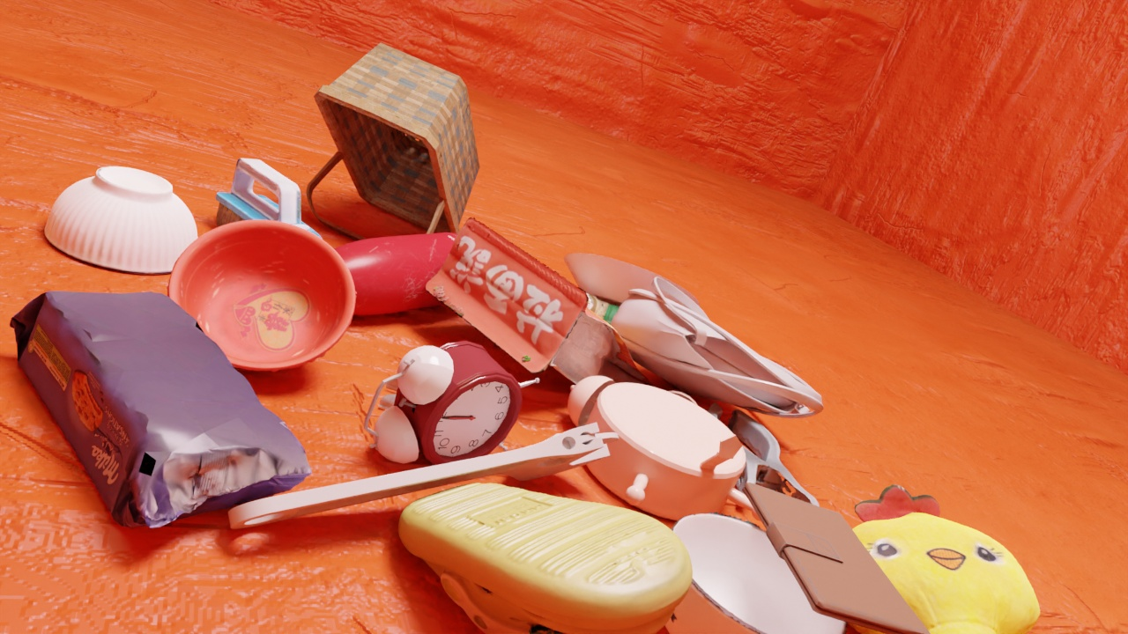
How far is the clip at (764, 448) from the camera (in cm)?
75.3
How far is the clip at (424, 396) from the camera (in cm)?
62.9
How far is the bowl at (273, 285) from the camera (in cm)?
61.1
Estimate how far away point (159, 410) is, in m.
0.45
